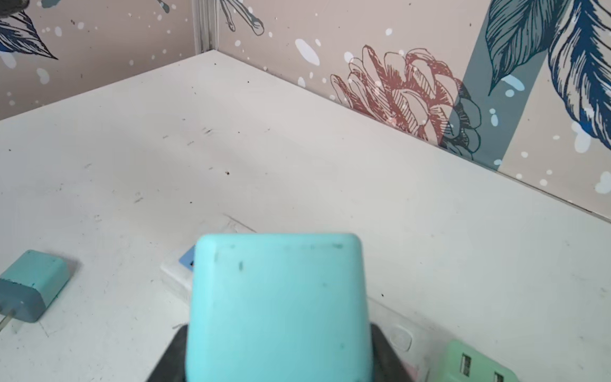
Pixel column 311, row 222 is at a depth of 411 mm.
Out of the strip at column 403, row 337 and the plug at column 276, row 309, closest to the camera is the plug.
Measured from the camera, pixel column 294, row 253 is 84 mm away.
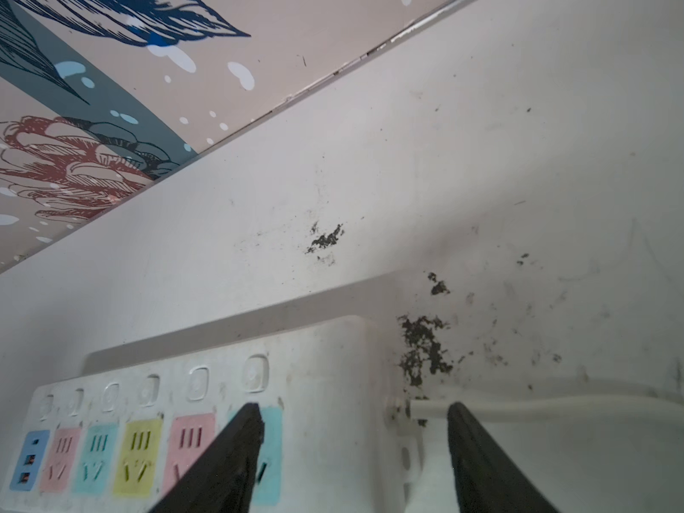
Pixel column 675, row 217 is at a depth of 109 mm.
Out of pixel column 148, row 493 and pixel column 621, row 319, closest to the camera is pixel column 621, row 319.
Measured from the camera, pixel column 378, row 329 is 155 mm away.
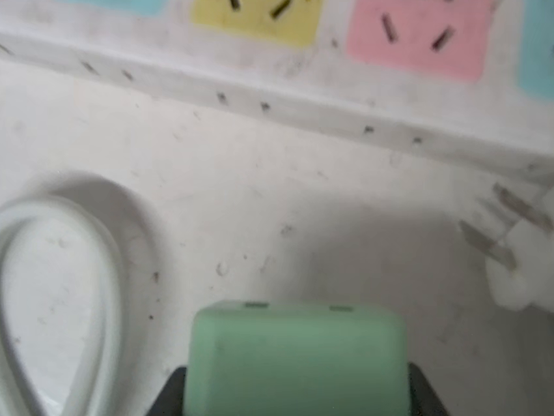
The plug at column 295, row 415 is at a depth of 80 mm.
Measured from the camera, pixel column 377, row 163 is 132 mm away.
